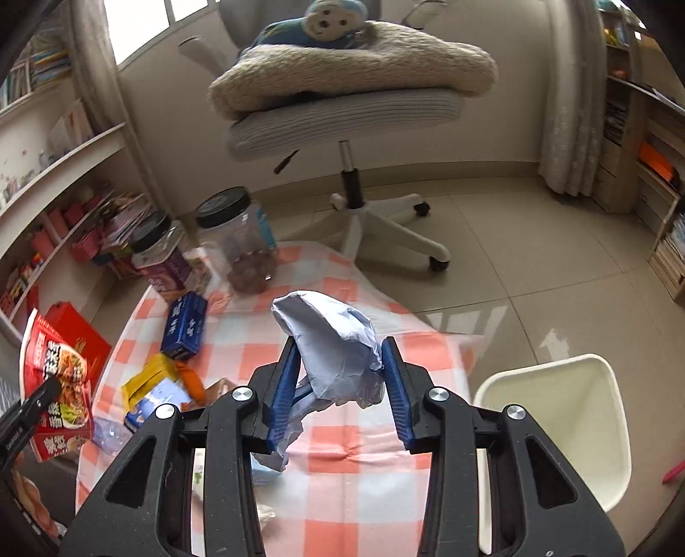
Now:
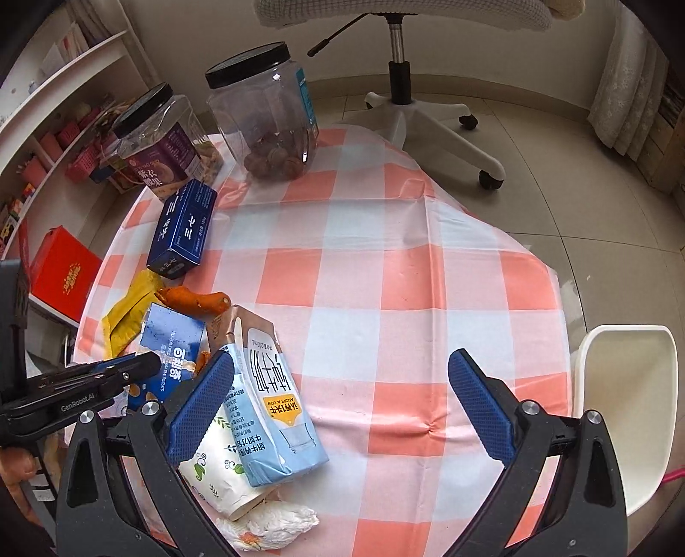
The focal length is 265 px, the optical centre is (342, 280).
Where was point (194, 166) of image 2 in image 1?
[190, 280]
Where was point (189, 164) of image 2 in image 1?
[186, 278]
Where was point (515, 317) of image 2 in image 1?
hidden
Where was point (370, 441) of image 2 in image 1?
[309, 463]
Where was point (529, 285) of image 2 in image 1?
[426, 354]
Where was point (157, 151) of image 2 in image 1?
[163, 268]
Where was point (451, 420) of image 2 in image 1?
[364, 449]
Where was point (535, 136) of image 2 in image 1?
[486, 207]
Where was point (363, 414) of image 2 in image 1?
[304, 446]
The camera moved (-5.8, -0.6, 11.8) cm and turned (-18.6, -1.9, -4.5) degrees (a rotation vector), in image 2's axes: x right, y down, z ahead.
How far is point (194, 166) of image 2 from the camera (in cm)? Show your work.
Same point in image 1: (190, 280)
Lens distortion: too large to triangulate
Depth ≈ 28.9 cm
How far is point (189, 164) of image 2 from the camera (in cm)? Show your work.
Same point in image 1: (186, 278)
Lens distortion: too large to triangulate
Depth ≈ 27.8 cm
